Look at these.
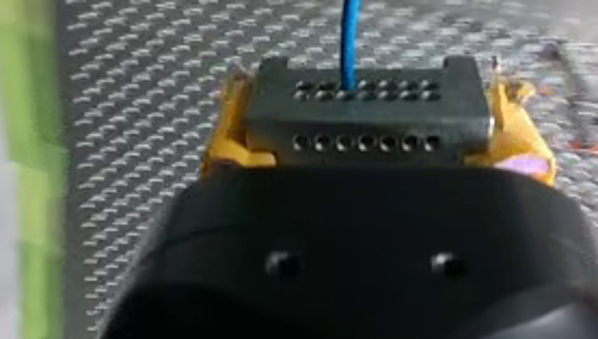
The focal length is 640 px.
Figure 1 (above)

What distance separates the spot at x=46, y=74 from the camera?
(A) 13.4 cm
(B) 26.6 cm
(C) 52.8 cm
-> C
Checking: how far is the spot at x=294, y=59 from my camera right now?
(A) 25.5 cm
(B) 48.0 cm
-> B
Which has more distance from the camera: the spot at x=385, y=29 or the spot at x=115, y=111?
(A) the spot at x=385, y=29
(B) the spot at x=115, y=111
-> B
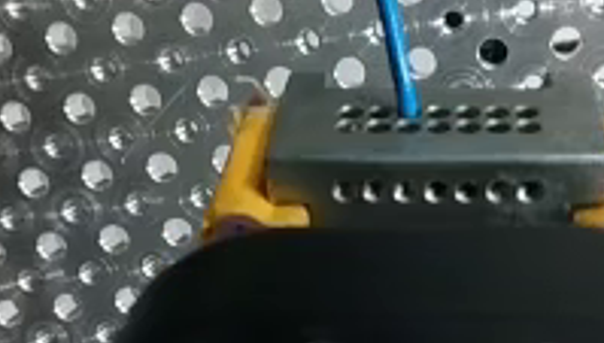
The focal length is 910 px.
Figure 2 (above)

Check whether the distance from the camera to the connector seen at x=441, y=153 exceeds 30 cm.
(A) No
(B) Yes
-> A
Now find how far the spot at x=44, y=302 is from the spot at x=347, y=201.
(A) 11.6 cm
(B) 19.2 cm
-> B
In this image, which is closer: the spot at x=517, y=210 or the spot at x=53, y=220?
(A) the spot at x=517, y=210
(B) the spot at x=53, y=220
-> A
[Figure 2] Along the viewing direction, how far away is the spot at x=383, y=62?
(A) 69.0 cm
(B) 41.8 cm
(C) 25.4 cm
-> C
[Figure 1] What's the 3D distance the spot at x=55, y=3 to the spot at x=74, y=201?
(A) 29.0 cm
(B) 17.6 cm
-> B
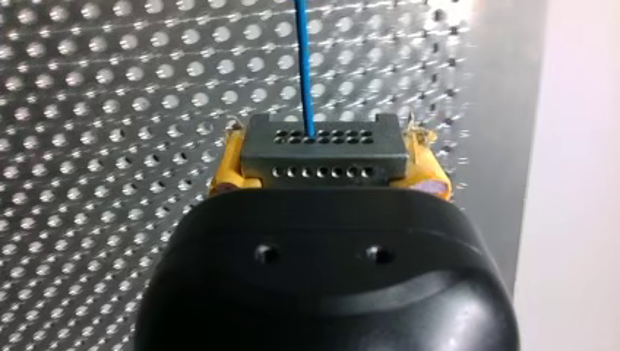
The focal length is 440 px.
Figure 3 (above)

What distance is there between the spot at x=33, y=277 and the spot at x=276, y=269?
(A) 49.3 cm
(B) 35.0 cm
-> B
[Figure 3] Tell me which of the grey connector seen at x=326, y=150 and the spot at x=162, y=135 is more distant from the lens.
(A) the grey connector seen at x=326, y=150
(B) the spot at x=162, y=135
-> B
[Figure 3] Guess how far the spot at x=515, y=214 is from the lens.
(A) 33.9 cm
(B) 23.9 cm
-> A
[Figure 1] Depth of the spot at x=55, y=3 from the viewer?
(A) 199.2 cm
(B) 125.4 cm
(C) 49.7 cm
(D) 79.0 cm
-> C
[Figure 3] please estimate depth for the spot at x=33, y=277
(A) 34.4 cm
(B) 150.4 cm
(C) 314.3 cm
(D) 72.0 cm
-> A
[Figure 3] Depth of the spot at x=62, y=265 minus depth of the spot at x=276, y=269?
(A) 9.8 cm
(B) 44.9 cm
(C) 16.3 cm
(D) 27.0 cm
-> D
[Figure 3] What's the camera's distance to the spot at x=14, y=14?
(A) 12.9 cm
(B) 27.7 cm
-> B
